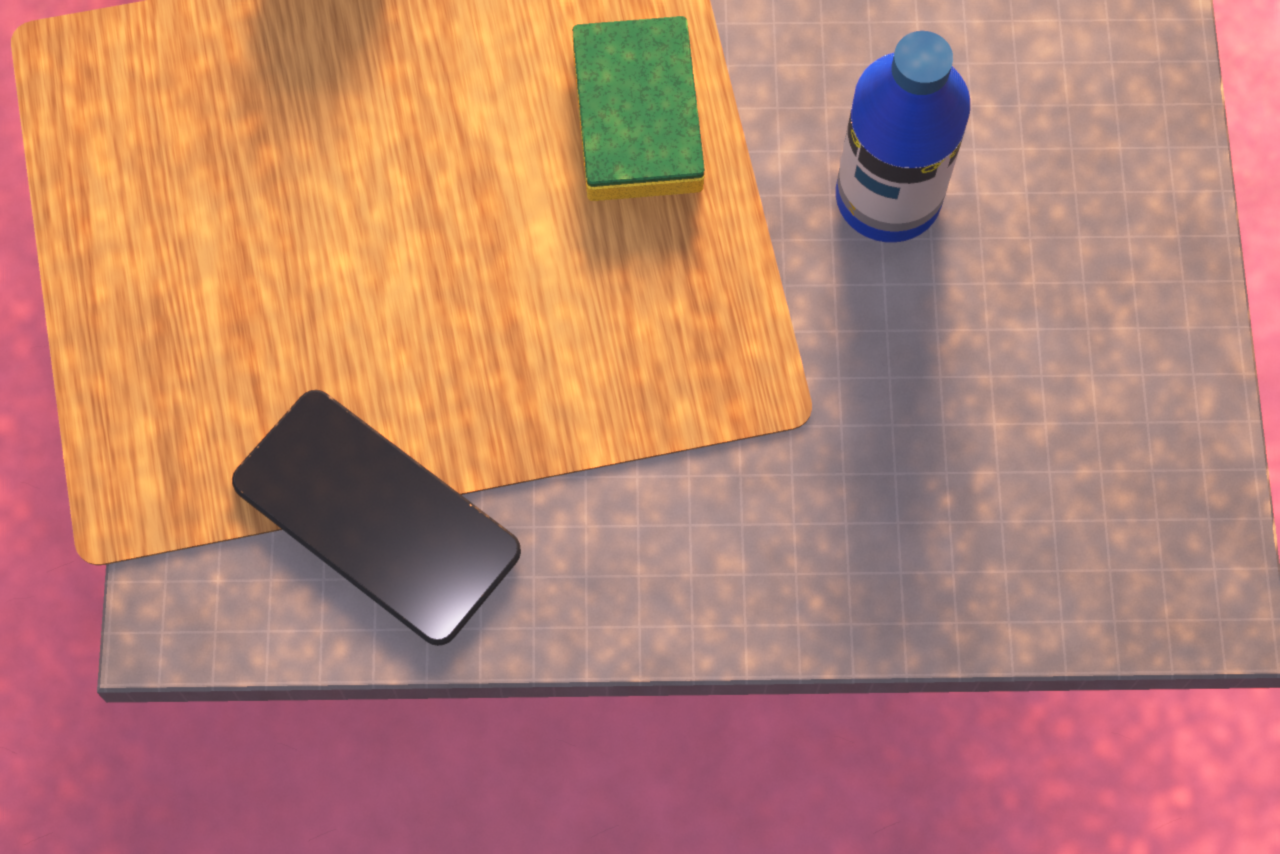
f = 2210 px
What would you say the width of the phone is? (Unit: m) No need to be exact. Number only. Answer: 0.07
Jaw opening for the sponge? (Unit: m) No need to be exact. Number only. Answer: 0.07
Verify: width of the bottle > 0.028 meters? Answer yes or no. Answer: yes
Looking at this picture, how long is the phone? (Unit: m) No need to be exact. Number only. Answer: 0.15
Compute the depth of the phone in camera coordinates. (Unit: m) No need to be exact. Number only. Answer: 1.19
